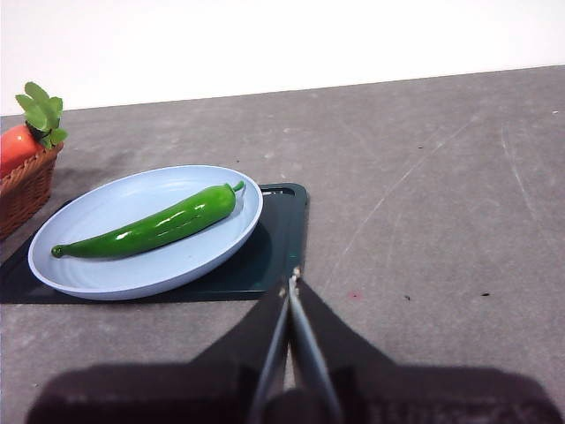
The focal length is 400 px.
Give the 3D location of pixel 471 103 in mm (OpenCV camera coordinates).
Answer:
(261, -153, 572)

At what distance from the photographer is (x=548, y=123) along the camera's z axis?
1.601 ft

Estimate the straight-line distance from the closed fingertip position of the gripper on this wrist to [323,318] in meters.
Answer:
0.036

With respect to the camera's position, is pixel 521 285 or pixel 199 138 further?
pixel 199 138

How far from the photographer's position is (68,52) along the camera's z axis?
72.2 cm

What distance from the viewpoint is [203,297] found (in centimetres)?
30.3

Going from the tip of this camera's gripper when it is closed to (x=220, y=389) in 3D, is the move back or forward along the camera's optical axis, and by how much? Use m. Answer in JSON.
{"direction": "back", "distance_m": 0.080}

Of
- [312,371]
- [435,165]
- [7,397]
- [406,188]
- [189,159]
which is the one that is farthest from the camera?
[189,159]

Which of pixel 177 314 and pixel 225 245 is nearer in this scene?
pixel 177 314

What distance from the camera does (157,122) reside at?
0.664 m

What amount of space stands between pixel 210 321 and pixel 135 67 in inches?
23.73

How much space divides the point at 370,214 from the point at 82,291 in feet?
0.807

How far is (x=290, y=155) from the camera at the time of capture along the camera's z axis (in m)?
0.500

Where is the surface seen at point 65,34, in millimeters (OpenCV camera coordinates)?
(-395, -312, 705)

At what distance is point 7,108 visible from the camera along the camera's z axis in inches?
31.17

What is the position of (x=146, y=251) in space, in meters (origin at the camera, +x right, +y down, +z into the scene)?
(-0.126, 0.036, 0.352)

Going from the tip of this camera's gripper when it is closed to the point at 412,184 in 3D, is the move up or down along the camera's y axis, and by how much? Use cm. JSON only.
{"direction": "up", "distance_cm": 5.3}

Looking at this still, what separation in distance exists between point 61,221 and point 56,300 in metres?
0.086

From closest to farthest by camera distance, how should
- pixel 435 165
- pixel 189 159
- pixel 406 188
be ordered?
1. pixel 406 188
2. pixel 435 165
3. pixel 189 159

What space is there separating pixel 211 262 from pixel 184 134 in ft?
1.169

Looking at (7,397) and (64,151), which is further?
(64,151)

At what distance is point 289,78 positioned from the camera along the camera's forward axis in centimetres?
71.9

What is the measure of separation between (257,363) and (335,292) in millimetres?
223

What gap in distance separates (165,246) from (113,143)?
1.068 ft

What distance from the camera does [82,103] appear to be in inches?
30.52

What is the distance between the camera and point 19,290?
1.084 feet

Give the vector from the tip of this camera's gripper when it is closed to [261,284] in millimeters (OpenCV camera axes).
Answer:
(-21, 31, 171)
